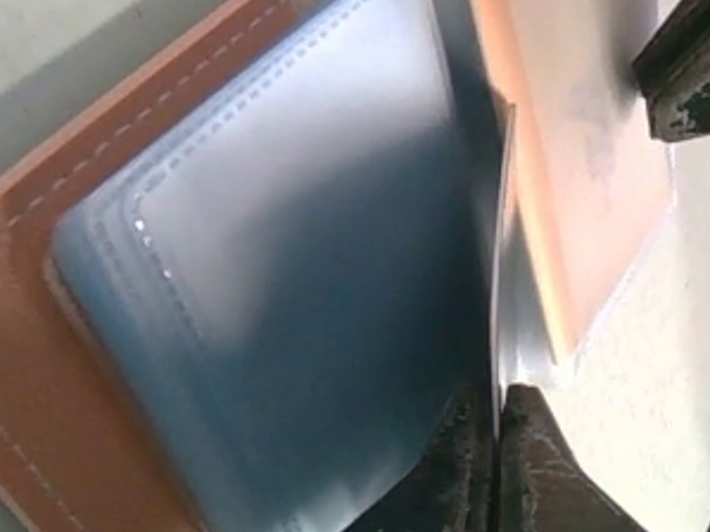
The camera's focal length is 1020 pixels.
I need to know: is the spot at 260,295 over 7cm from the camera?
Yes
Between the spot at 611,188 and the spot at 381,157, how far is it? Tell me briefly.
Approximately 7.2cm.
Between the spot at 407,148 and the spot at 611,188, which is nearer the lens? Tell me briefly.
The spot at 407,148 is closest.
Is it the case that the spot at 286,48 is closer to the camera than the spot at 628,229?
Yes
Let me check the distance from the spot at 407,148 to the spot at 628,229. Tell me briefly.
About 7.8cm.
Camera distance of the spot at 381,157? Tell me briefly.
Its depth is about 13.5cm.
please estimate depth for the spot at 307,257
Tell me briefly.
12.6cm or so.
